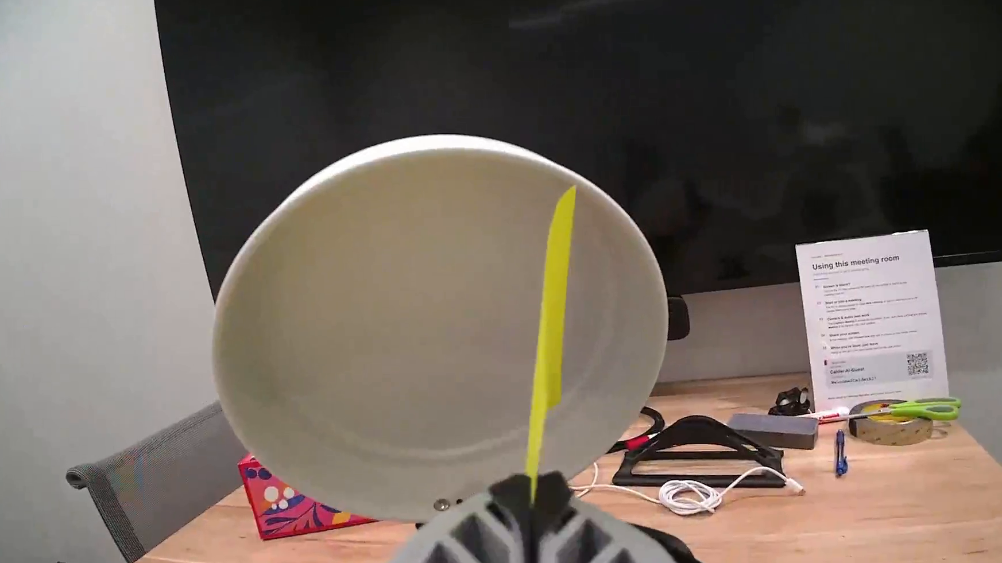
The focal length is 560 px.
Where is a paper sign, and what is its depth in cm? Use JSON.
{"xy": [872, 311], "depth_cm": 85.0}
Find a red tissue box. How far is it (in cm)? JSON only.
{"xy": [285, 513], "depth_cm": 74.8}
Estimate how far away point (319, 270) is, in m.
0.202
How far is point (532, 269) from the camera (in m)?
0.221
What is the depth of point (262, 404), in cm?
21.9
